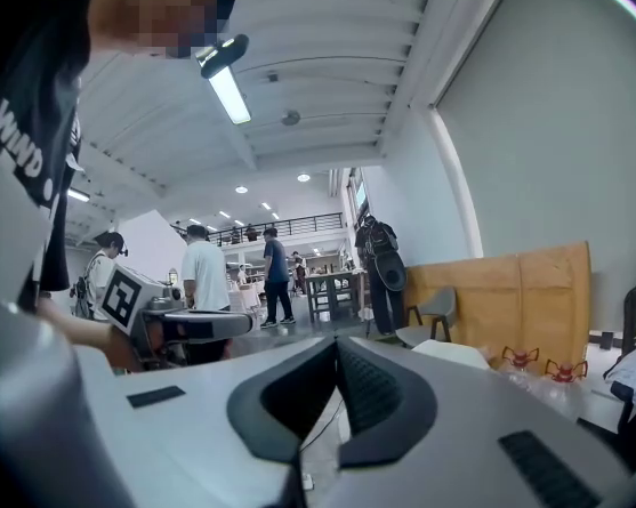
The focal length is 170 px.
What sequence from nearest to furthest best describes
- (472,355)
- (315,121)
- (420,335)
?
(472,355), (420,335), (315,121)

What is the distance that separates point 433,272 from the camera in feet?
4.97

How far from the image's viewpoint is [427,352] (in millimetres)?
805

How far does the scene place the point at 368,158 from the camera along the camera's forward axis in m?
2.36

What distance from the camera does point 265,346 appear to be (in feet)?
7.16

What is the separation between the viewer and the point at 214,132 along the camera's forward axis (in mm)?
1731

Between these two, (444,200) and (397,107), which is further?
(397,107)

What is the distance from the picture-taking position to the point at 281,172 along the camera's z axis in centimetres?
247.0

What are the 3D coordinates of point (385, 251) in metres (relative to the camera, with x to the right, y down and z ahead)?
(0.793, -0.026, 1.926)

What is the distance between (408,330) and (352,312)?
1632 mm

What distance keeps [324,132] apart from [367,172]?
1620 mm

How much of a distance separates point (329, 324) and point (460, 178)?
2.55 m

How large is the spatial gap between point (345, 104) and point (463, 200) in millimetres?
1652

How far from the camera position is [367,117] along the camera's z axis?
178.9 cm

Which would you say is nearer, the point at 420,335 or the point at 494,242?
the point at 494,242

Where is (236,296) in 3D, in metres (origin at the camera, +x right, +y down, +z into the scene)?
(-1.556, 0.804, 3.124)

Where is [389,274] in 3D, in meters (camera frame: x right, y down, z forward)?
(0.828, 0.241, 1.869)

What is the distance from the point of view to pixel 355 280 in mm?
2795

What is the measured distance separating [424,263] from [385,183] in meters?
1.51

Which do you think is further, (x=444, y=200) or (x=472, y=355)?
(x=444, y=200)

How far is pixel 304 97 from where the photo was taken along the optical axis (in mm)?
1473

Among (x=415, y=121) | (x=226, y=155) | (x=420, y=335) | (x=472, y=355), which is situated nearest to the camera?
(x=472, y=355)

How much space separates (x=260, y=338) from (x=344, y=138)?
3253 millimetres
